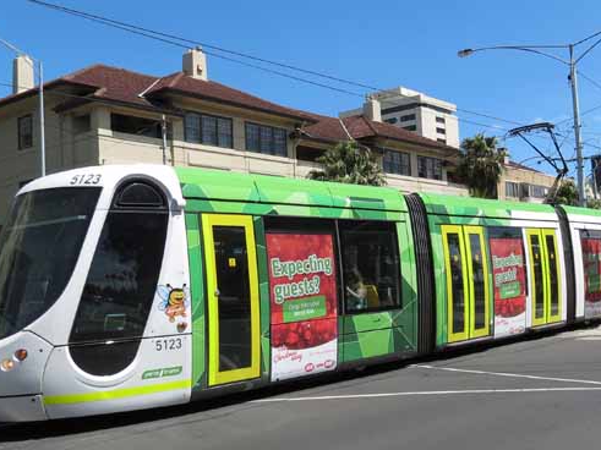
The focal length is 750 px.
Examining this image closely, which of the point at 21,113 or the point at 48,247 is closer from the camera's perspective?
the point at 48,247

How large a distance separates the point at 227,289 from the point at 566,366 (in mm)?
5817

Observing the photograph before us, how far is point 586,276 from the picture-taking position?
17.5 meters

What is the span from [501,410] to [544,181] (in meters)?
65.7

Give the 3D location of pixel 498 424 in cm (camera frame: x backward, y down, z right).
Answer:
(-747, 202, 200)

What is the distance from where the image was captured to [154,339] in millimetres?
8413

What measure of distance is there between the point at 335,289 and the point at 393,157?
37.1m

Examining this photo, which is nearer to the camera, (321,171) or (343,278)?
(343,278)

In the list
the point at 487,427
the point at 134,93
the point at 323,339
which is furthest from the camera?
the point at 134,93

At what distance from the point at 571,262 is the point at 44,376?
12569 mm

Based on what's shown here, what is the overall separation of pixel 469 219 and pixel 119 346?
7746 millimetres

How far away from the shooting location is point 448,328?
42.4ft

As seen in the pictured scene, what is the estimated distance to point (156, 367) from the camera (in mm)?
8405

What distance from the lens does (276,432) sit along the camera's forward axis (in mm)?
7672

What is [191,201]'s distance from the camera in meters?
9.02

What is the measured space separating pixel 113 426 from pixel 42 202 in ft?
8.78

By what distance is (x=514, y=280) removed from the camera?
1471cm

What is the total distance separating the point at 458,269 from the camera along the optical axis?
13.3 m

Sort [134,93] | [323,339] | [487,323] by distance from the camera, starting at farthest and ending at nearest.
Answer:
[134,93] → [487,323] → [323,339]

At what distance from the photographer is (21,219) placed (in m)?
8.72

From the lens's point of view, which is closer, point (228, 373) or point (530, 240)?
point (228, 373)

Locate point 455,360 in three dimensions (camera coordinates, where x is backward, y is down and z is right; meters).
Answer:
(-13.12, 2.39, 2.75)

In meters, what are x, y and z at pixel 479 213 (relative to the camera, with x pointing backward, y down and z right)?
(-14.11, -0.22, 3.40)
